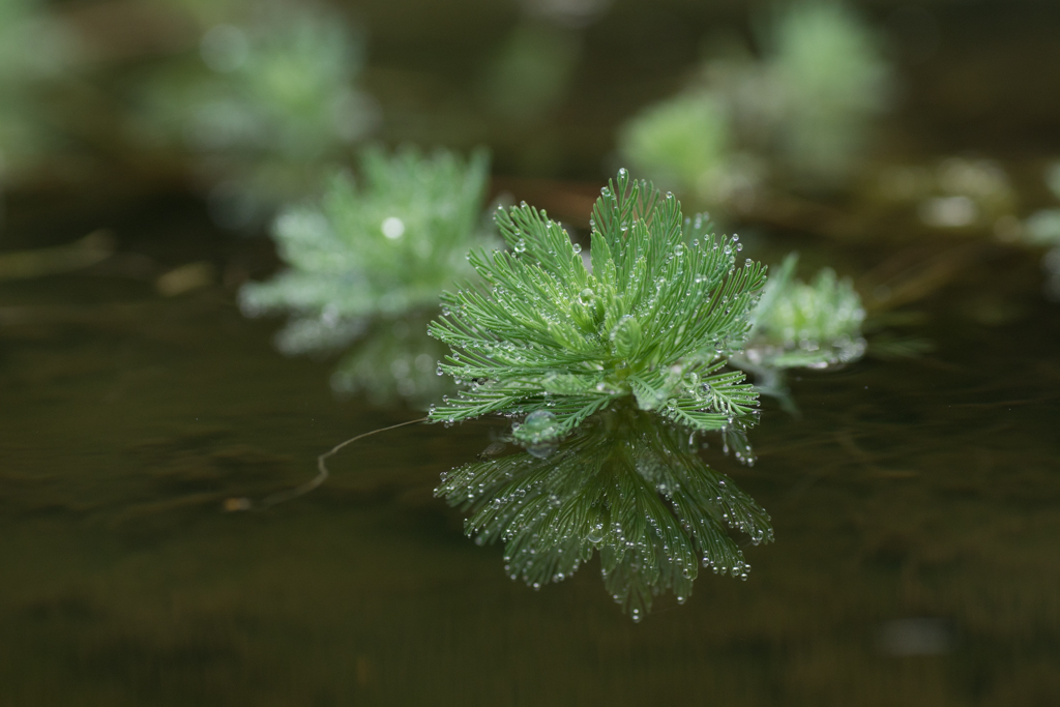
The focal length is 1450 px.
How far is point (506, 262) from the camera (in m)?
0.223
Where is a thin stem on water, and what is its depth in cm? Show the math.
Position in the image: (308, 483)
Edges: (230, 511), (425, 417)
Size in pixels = sqrt((425 - 230)^2 + (511 - 417)^2) = 216 px
Physical size ≈ 3.3 cm
Distance from the camera = focal length * physical size / size in pixels = 1450 * 3.3 / 216 = 22.2 cm
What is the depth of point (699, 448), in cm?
23.0
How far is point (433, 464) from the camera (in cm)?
23.0
